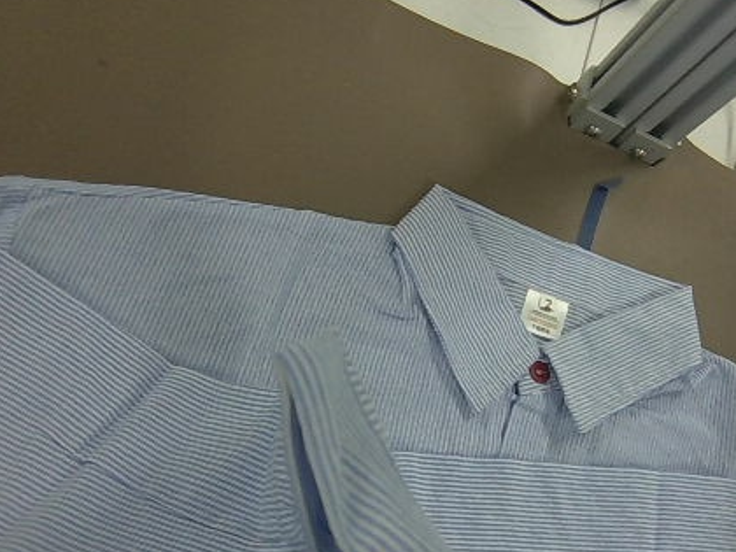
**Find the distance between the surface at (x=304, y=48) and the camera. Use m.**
0.467 m.

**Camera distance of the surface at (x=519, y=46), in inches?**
25.5 in.

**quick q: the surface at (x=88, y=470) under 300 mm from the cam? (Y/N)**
N.

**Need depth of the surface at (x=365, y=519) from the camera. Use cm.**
17.3 cm.

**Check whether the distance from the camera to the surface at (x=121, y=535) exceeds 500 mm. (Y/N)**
N.

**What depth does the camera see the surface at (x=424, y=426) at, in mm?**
408 mm.

